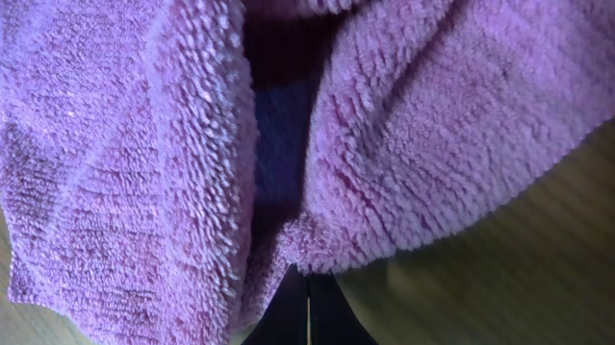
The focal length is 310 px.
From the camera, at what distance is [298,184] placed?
0.325 feet

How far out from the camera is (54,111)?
0.123 metres

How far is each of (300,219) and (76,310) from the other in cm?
10.2

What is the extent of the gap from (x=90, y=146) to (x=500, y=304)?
0.152m

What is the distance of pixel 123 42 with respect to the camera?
0.111 meters

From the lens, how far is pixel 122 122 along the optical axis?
0.375ft

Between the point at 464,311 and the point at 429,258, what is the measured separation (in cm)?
1.9

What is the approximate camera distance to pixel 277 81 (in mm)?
96

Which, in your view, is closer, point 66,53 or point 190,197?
point 190,197

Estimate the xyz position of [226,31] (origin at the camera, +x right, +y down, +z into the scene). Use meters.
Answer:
(-0.021, -0.036, 0.080)

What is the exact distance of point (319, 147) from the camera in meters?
0.089

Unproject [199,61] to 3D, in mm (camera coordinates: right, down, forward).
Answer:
(-29, -30, 82)

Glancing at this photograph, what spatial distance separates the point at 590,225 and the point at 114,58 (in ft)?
0.529

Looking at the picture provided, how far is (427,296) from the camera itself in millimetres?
98

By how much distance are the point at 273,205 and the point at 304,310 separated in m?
0.037

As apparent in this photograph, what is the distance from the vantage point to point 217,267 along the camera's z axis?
0.097 metres

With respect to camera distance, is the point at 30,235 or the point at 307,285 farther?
the point at 30,235

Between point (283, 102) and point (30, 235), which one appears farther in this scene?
point (30, 235)

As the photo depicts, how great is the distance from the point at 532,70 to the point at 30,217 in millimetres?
183

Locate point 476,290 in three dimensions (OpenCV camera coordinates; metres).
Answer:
(0.051, 0.036, 0.094)

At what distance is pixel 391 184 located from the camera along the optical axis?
8.9cm
